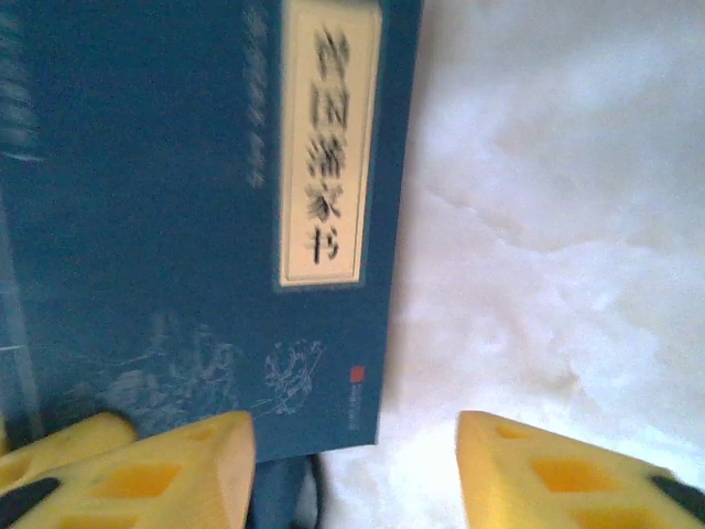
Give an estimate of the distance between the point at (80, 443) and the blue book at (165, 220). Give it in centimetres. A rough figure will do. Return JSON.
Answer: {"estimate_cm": 7}
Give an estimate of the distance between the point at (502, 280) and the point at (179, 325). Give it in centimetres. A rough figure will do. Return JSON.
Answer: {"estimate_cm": 11}
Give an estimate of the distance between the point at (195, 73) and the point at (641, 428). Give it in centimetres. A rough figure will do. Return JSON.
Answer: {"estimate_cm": 18}
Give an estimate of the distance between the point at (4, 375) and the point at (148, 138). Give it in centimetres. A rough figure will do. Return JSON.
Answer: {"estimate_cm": 8}
